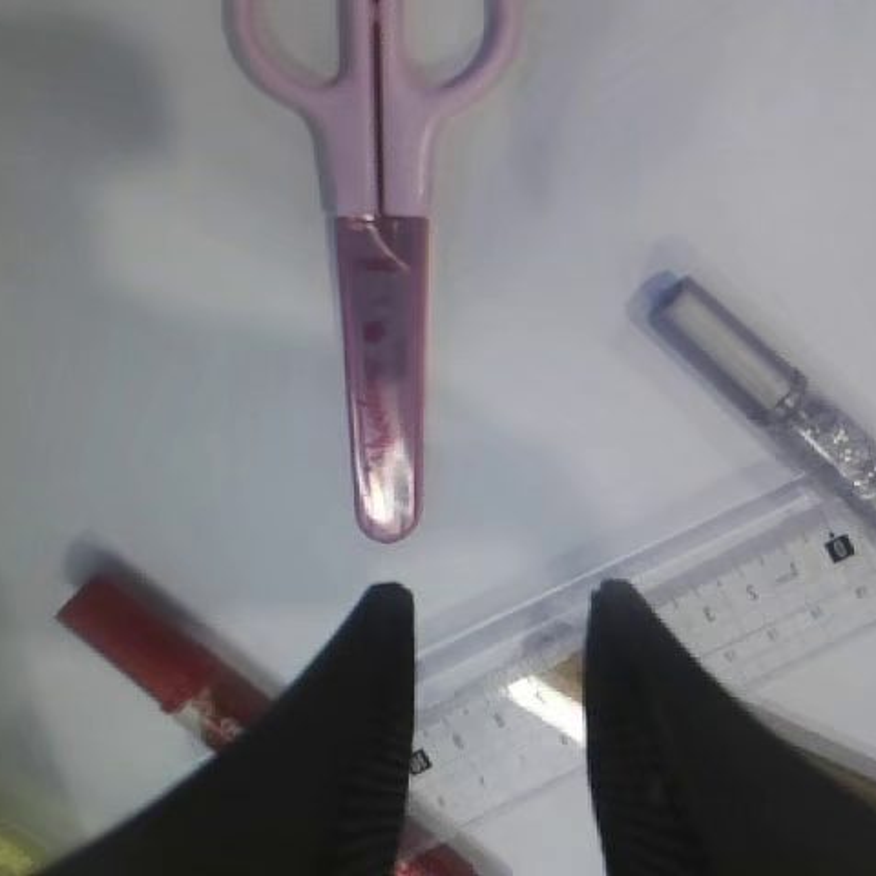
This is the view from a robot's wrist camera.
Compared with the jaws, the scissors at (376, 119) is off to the left.
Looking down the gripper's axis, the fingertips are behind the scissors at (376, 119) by 83 millimetres.
